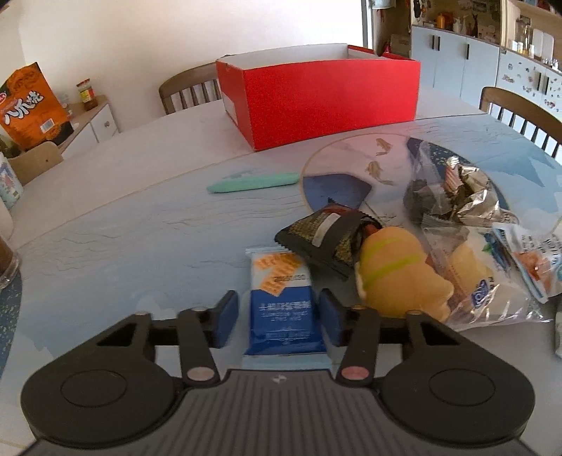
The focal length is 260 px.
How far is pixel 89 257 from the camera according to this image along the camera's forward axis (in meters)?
0.22

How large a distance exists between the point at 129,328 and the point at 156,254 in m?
0.14

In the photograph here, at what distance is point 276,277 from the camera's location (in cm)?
16.7

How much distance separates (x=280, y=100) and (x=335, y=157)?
0.09 metres

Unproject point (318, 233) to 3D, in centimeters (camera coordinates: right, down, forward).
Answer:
(2.5, 0.0, 16.6)

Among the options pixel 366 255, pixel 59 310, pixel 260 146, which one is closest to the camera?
pixel 366 255

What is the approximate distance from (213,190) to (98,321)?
0.568 feet

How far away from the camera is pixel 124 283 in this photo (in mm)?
194

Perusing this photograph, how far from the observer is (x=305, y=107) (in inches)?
11.72

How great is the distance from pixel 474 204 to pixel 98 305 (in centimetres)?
31.7

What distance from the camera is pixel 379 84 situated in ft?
0.99

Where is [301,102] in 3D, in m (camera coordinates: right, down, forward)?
(0.029, -0.160, 0.292)

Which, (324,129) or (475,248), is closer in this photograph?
(475,248)

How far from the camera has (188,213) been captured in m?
0.25

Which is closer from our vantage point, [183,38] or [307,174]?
[307,174]

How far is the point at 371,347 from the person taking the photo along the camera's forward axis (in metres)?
0.07

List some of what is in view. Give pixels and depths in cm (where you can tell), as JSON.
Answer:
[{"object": "glass", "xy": [5, 260]}, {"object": "foil bag", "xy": [457, 193], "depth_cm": 17.1}, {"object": "blue-and-white cracker packet", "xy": [281, 305], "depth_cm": 15.3}, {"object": "red box", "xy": [327, 102], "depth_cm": 30.1}, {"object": "mint case", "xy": [253, 182], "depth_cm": 27.1}, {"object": "dark snack packet", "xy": [327, 242], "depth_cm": 16.2}]

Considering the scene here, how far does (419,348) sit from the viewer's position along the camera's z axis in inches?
2.57
